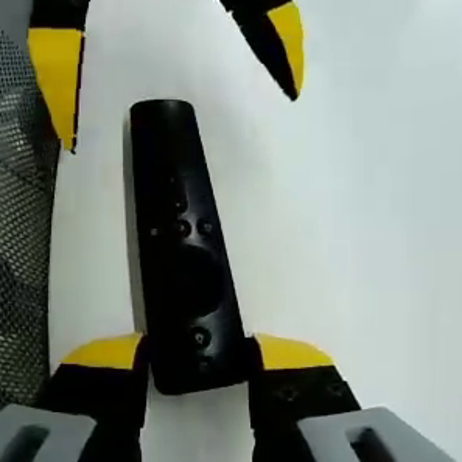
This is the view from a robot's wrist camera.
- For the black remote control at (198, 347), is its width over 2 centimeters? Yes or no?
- yes
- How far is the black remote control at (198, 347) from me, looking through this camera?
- 0.116 meters
